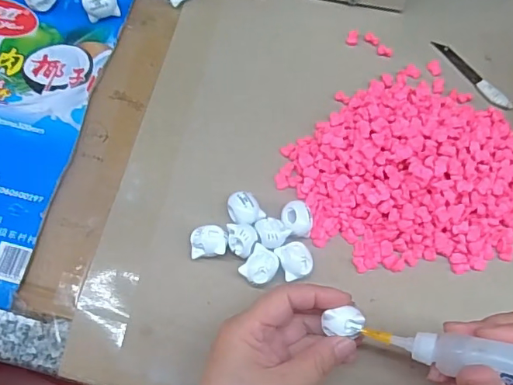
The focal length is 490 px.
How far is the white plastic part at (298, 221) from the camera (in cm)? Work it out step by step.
Endpoints: (297, 199), (297, 237)
True size ~ 2.7 cm
Size in the image = 237 - 199 = 38 px
Distance from the camera = focal length * true size / size in the image = 490 * 2.7 / 38 = 34.8 cm
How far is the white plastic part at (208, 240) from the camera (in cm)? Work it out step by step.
Endpoints: (189, 242), (227, 242)
True size ~ 2.7 cm
Size in the image = 227 - 189 = 38 px
Distance from the camera = focal length * true size / size in the image = 490 * 2.7 / 38 = 34.8 cm
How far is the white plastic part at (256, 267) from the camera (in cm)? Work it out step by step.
Endpoints: (272, 250), (249, 283)
True size ~ 2.7 cm
Size in the image = sqrt((272 - 249)**2 + (283 - 250)**2) = 40 px
Distance from the camera = focal length * true size / size in the image = 490 * 2.7 / 40 = 33.1 cm
